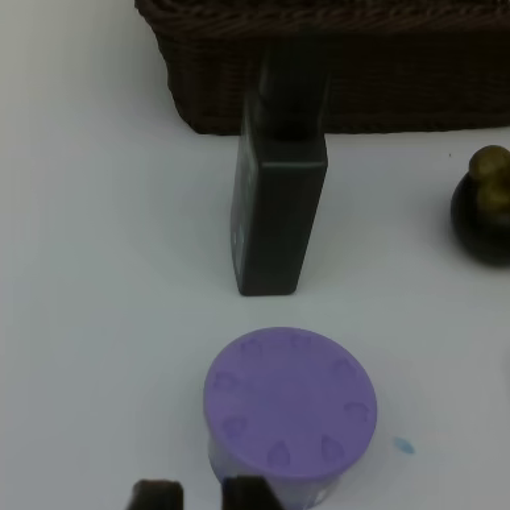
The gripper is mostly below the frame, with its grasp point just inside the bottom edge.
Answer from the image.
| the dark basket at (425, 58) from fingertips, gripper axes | right by 139 mm / up by 28 mm / forward by 380 mm |
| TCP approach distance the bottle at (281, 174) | 263 mm |
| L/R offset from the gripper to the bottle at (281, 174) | right by 44 mm |
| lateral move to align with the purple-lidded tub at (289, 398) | right by 45 mm |
